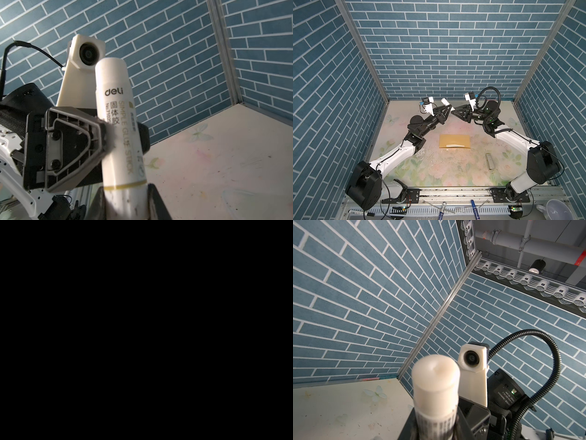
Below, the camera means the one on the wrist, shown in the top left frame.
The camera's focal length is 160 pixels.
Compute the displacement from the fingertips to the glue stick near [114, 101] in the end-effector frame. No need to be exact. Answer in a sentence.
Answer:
Move 0 inches to the left, 2 inches up and 1 inch forward.
